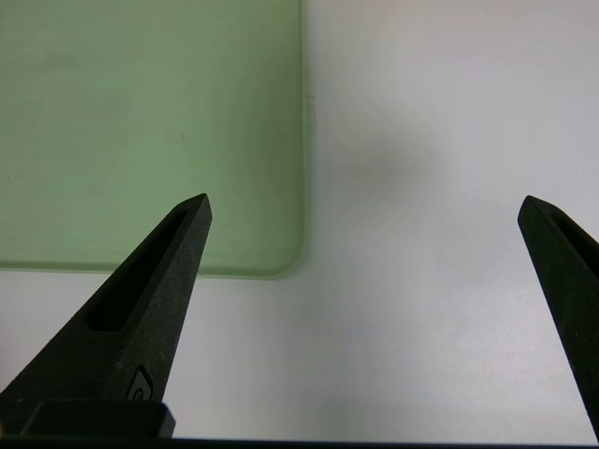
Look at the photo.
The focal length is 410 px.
Question: is the spot at <161, 415> behind the green tray at <112, 124> depth-wise
(yes/no)
Answer: no

Question: is the spot at <121, 187> behind the spot at <339, 242> depth-wise
(yes/no)
Answer: yes

Question: is the spot at <426, 285> behind the spot at <168, 395> depth-wise
(yes/no)
Answer: no

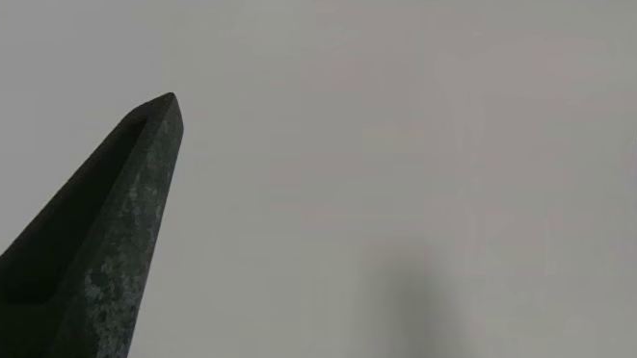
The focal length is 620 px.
Question: is the spot at <465, 238> behind the spot at <384, 140> depth-wise
(yes/no)
Answer: no

Question: is the spot at <530, 205> behind the spot at <165, 162> depth-wise
(yes/no)
Answer: yes

Question: is the spot at <574, 140> behind the spot at <621, 43> depth-wise
(yes/no)
Answer: no

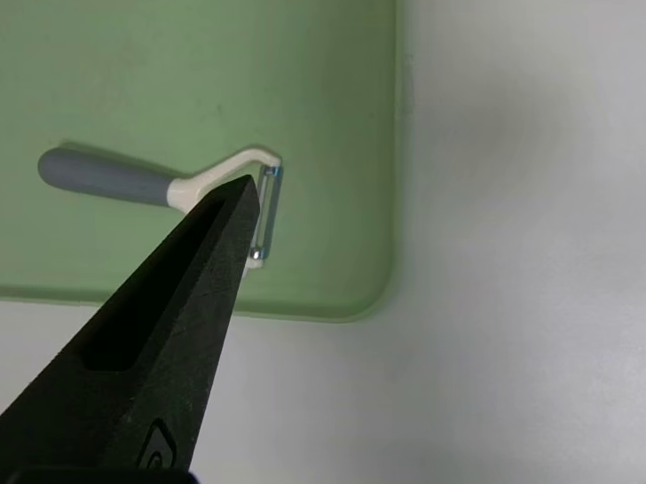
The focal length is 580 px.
Question: is the grey handle at <120, 180> behind the white table at <563, 121> depth-wise
(yes/no)
Answer: yes

Question: is the spot at <626, 142> behind the green tray at <120, 34> depth-wise
(yes/no)
Answer: no

Question: is the spot at <473, 396> behind the spot at <621, 7> depth-wise
(yes/no)
Answer: yes

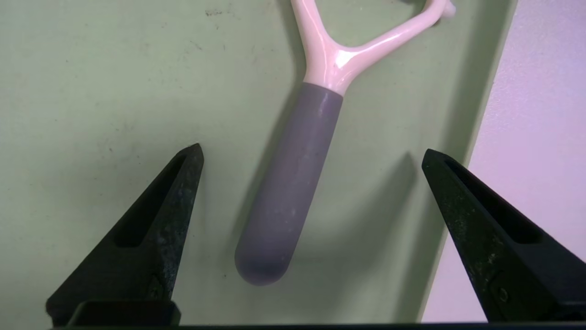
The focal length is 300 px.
Question: is the spot at <497, 262> behind the grey handle at <288, 192> depth-wise
(yes/no)
Answer: no

